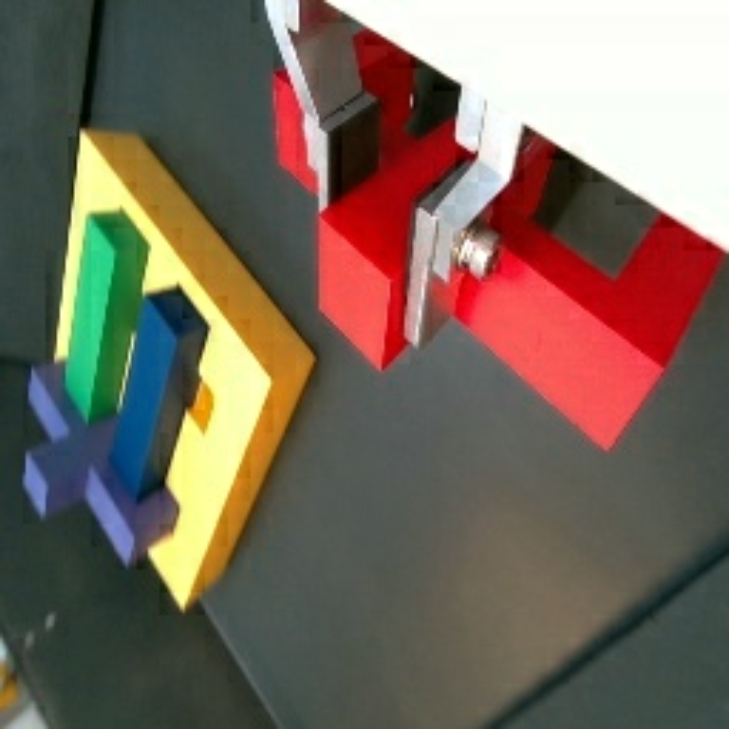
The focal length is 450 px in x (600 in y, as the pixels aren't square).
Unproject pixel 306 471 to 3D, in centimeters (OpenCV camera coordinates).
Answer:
(-4.1, 6.5, 37.1)

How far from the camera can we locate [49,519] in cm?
48.1

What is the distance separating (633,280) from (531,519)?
0.17m

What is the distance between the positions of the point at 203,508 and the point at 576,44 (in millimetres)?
362

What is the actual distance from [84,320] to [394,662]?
325 mm

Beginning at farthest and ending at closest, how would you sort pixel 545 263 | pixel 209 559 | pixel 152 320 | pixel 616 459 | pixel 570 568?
pixel 209 559, pixel 152 320, pixel 570 568, pixel 616 459, pixel 545 263

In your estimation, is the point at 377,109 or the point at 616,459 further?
the point at 616,459

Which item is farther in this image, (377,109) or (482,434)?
(482,434)

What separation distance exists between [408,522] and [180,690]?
0.29 metres

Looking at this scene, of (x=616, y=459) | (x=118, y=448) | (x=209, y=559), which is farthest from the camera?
(x=209, y=559)

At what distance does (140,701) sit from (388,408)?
1.113 ft

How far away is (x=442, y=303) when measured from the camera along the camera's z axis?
141mm

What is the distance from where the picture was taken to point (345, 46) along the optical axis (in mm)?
129

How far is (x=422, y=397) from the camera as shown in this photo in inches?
11.91

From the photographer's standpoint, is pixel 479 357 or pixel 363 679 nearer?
pixel 479 357

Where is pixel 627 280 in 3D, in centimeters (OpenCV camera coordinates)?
(8.3, -2.0, 13.5)

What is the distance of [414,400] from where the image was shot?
1.004 ft

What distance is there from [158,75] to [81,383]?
207mm

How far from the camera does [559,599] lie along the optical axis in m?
0.28

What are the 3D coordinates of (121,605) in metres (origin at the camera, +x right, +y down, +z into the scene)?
(-0.248, 0.188, 0.467)

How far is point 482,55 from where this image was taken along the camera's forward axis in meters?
0.07

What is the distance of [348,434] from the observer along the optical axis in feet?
1.12

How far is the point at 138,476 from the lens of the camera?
358 mm
